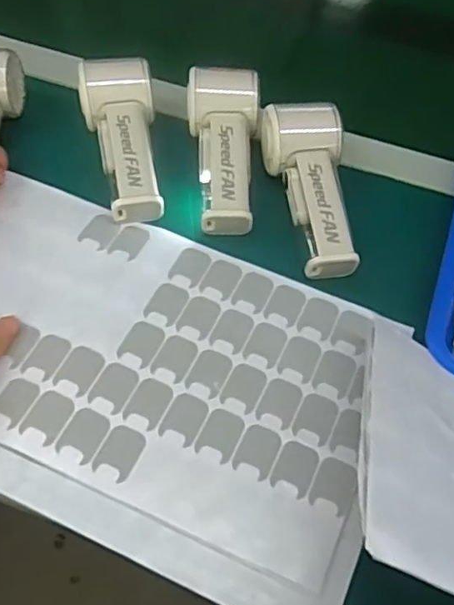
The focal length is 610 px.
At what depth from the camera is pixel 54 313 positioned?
0.442 m

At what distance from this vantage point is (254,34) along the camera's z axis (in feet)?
3.757

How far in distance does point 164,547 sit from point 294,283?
0.206 metres

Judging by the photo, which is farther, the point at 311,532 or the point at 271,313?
the point at 271,313

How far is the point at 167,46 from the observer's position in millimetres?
1175

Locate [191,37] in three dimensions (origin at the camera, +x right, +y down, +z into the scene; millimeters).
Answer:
(-69, -512, 1166)

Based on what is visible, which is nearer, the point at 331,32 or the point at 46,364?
the point at 46,364

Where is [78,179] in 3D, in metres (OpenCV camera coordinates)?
(-0.140, -0.116, 0.580)

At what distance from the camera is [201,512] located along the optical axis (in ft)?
1.220

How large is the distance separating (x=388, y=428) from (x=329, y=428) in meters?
0.091

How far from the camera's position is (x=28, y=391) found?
0.410 m

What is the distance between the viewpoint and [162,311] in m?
0.447

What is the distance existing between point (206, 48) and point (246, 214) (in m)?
0.824

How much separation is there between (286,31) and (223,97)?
0.718 meters

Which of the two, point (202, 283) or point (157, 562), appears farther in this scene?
point (202, 283)

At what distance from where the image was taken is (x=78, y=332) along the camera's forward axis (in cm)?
43.4

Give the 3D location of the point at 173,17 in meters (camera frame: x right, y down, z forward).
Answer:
(-0.101, -0.538, 1.144)

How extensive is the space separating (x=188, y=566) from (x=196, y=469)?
5.6 centimetres

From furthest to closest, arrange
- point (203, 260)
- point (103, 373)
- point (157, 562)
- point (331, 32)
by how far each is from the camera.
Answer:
point (331, 32), point (203, 260), point (103, 373), point (157, 562)

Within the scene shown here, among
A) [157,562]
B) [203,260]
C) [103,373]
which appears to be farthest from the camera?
[203,260]

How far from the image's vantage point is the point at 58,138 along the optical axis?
1.881 ft

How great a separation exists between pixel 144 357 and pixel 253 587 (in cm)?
16.4

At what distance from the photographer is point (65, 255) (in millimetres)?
468
